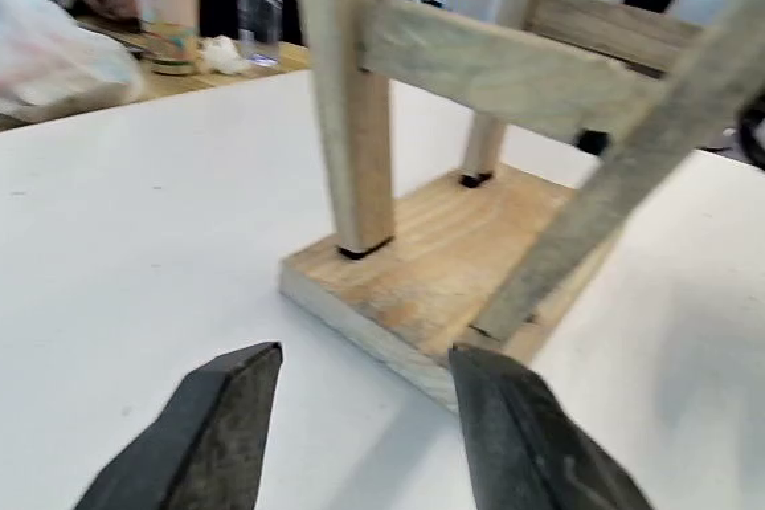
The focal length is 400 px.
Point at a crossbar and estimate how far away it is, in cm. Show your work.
Position in the image: (502, 73)
Endpoints: (362, 32), (633, 114)
Size in the image = √((633 − 362)² + (114 − 32)²) = 283 px
Real size ≈ 9.2 cm
Distance = focal length × real size / size in the image = 400 × 9.2 / 283 = 13.0 cm
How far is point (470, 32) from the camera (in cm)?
12.1
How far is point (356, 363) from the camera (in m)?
0.194
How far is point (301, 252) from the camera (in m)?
0.217
